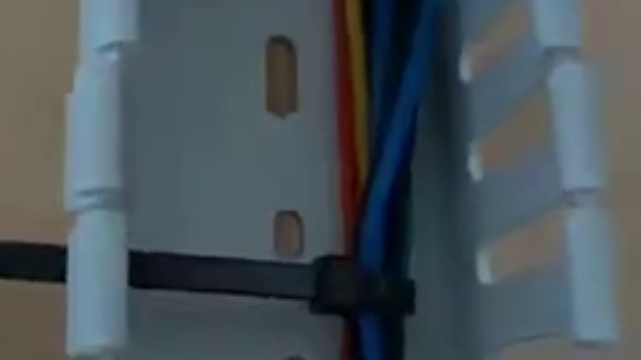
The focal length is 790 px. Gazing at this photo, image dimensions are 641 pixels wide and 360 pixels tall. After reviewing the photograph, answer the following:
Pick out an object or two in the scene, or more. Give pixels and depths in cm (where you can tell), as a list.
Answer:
- cables (377,113)
- white slotted strip (292,344): 10.7 cm
- black zip tie (348,285)

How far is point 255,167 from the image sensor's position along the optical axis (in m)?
0.113

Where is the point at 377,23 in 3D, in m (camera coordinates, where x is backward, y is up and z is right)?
(-0.114, 0.021, 0.007)

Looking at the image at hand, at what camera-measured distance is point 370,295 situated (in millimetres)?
104

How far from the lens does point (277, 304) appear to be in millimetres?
109

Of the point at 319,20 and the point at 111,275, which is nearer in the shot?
the point at 111,275

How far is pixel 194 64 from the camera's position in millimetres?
115

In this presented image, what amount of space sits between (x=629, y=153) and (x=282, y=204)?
0.057 metres

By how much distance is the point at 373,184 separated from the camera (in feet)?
0.354

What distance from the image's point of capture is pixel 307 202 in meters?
0.113

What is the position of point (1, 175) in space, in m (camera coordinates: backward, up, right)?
(-0.112, 0.001, -0.046)

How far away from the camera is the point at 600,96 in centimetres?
13.2

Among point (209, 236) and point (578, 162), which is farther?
point (209, 236)

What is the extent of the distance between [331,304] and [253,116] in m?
0.029

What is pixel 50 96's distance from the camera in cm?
11.7

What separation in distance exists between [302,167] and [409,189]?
0.052 feet

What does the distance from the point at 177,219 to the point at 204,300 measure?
1.2 cm
